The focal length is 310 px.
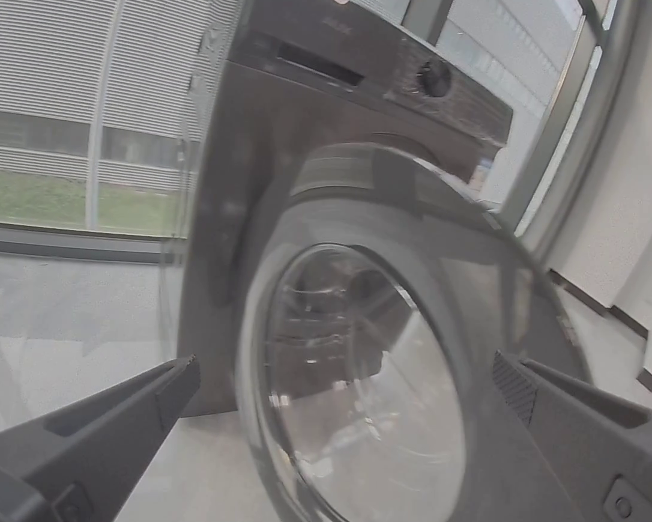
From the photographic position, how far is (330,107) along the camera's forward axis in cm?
36.5

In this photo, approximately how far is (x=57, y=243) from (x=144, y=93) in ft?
1.80

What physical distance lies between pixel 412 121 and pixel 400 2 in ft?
2.88

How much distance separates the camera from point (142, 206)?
953 millimetres

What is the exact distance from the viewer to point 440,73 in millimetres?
393

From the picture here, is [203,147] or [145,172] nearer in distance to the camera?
[203,147]

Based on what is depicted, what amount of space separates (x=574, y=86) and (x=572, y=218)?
3.427ft

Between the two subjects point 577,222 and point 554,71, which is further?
point 577,222

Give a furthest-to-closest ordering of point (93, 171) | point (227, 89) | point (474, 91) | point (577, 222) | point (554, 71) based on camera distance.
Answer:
point (577, 222)
point (554, 71)
point (93, 171)
point (474, 91)
point (227, 89)

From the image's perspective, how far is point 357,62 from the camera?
1.090ft

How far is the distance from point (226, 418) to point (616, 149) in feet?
9.38

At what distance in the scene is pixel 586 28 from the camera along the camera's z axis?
1323mm

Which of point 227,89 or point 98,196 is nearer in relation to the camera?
point 227,89

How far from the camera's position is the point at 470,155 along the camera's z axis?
54.7cm

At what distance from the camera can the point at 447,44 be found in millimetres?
1010

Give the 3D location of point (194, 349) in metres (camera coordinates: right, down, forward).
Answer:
(-0.223, 0.157, 0.517)

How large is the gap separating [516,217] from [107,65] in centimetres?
247.1

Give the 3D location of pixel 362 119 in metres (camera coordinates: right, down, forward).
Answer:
(0.050, -0.193, 0.396)

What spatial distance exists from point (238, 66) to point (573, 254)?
2.77 meters

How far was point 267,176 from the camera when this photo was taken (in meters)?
0.39

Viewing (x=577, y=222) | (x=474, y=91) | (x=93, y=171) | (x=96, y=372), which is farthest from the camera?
(x=577, y=222)

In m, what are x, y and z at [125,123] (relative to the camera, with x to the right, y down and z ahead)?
(-0.605, -0.384, 0.773)

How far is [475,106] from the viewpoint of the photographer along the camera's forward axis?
0.47 m
